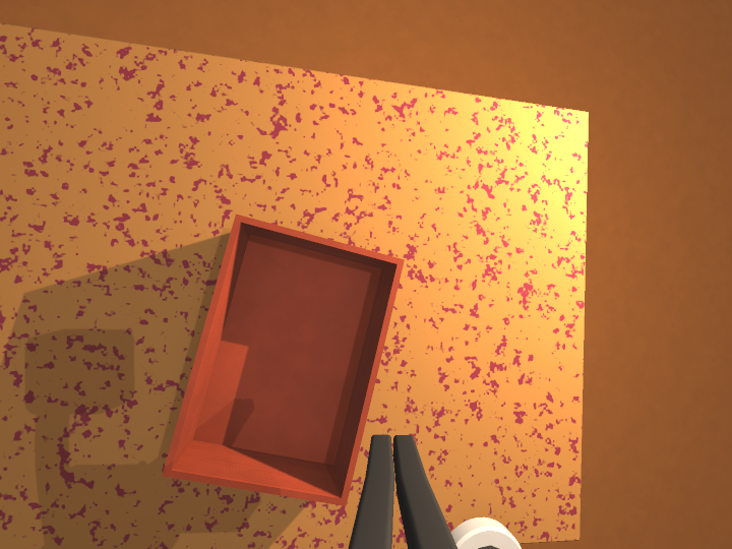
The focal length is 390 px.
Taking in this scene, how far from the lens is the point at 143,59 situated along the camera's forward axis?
398mm

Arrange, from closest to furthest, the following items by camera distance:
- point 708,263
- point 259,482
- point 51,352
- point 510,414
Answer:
1. point 259,482
2. point 51,352
3. point 510,414
4. point 708,263

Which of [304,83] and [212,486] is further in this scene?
[304,83]

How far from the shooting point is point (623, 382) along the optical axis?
1.520 meters

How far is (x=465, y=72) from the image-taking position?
57.91 inches

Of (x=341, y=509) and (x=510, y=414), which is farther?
(x=510, y=414)

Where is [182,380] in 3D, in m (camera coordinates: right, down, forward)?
(-0.182, 0.105, 0.389)

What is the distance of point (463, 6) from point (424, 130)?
137.5 cm

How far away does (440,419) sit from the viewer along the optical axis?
432mm

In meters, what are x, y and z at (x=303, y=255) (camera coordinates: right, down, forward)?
(-0.066, -0.020, 0.412)

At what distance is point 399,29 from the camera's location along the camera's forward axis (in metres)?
1.434

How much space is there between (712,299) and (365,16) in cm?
177.1

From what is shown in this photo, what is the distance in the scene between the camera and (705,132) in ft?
5.404

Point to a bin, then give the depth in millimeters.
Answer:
(286, 365), 404 millimeters

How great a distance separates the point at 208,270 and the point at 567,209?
1.367ft

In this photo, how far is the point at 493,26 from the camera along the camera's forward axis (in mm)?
1501

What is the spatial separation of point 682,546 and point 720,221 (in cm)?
131.2

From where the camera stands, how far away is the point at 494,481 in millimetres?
439
